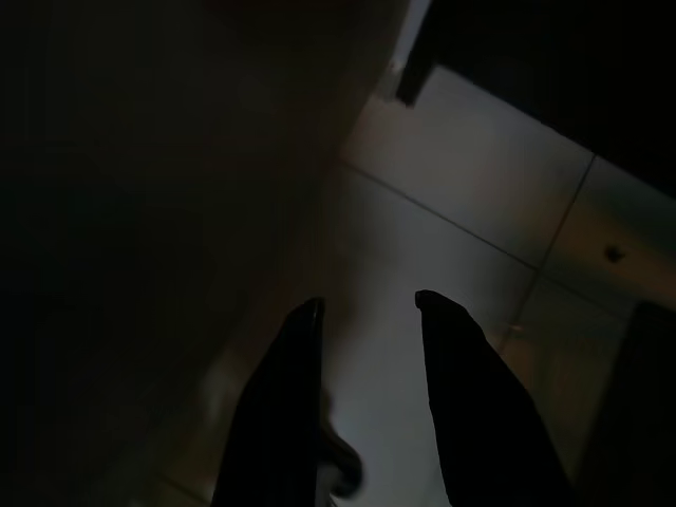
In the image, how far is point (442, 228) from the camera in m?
0.759

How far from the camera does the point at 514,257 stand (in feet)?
2.505

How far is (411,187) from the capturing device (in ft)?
2.495

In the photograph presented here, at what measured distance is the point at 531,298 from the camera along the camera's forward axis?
0.760m

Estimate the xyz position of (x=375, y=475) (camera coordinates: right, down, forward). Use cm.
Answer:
(5.6, 36.1, 66.9)

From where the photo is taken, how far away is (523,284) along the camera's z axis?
2.454 feet

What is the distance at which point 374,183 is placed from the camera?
0.762m

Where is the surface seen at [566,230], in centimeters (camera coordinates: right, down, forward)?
(42.2, -2.7, 79.5)

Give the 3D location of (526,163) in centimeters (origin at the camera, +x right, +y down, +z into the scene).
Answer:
(35.1, -15.5, 80.4)

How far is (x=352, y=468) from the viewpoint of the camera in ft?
2.189

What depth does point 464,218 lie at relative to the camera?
768 millimetres

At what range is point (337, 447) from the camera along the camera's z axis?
26.44 inches
